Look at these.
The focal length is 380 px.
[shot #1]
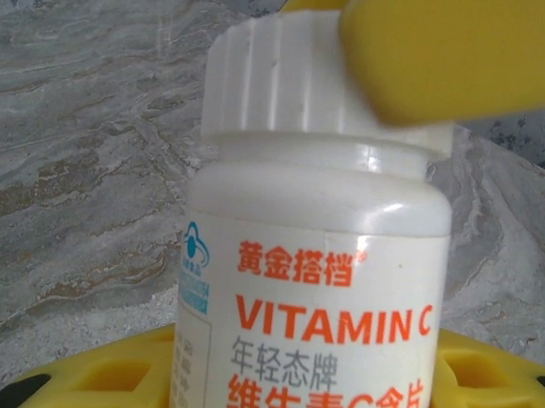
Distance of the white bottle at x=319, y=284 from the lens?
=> about 4.6 cm
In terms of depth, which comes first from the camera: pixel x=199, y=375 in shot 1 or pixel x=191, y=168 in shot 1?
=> pixel x=199, y=375 in shot 1
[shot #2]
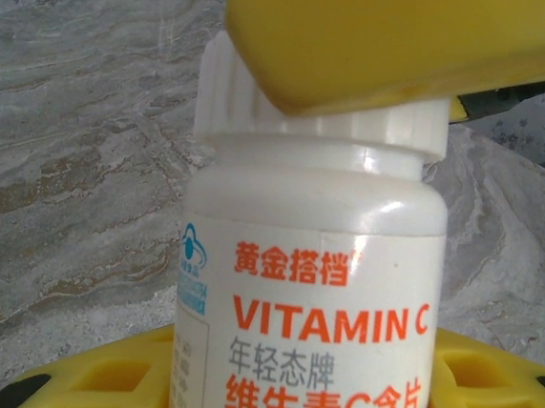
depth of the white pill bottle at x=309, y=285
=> about 4.8 cm
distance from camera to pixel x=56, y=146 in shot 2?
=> about 33.8 cm
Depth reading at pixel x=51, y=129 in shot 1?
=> about 35.0 cm
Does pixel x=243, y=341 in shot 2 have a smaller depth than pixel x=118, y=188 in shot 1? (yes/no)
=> yes
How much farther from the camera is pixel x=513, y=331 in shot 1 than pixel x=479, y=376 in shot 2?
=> 27.0 cm
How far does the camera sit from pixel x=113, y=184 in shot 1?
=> about 33.0 cm
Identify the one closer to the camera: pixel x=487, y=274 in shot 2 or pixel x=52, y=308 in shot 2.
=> pixel x=52, y=308 in shot 2
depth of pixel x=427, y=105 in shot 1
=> about 4.0 cm
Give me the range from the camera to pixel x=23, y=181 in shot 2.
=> about 30.9 cm
